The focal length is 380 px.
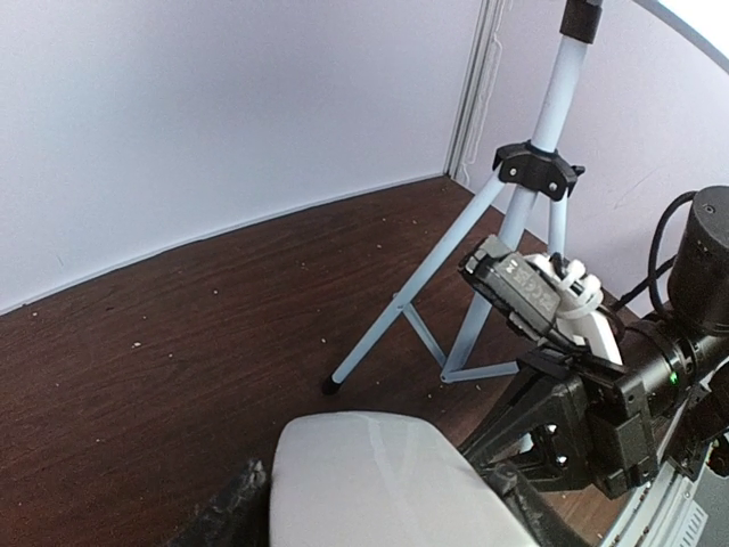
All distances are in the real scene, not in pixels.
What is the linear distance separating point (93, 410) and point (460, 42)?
3.025 ft

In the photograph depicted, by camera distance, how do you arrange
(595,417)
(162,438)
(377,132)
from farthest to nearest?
(377,132)
(162,438)
(595,417)

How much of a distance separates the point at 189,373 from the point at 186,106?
15.04 inches

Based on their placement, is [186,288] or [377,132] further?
[377,132]

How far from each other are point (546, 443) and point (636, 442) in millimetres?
51

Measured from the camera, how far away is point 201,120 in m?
0.51

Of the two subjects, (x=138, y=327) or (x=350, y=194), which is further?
(x=350, y=194)

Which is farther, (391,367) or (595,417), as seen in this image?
(391,367)

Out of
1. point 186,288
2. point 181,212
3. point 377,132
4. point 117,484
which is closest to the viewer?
point 117,484

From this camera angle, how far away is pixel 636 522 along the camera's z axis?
326 mm

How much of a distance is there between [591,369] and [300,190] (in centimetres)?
63.6

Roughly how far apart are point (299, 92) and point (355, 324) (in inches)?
15.59

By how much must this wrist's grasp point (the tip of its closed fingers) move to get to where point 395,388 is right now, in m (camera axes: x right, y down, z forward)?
(0.025, 0.070, 0.357)

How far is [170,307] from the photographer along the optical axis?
0.49 metres

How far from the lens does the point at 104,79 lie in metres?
0.38

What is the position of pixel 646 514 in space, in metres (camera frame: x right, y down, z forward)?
(0.337, 0.283, 0.333)

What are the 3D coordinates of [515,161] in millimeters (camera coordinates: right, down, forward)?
(100, -87, 249)

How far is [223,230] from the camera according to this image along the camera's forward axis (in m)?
0.64

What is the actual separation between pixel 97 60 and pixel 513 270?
1.817 ft

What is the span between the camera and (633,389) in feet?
0.46

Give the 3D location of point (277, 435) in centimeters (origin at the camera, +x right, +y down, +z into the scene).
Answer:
(-10.4, 16.2, 38.3)

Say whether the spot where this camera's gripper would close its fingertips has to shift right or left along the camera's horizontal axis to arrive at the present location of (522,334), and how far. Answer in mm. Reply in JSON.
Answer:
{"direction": "right", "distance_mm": 75}

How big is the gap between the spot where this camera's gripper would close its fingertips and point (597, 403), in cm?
12.9

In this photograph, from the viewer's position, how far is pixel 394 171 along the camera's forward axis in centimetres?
83.4

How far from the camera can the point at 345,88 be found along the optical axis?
0.63 meters

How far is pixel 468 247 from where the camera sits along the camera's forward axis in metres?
0.69

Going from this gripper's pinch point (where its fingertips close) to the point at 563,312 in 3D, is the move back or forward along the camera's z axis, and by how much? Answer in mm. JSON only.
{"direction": "forward", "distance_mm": 82}
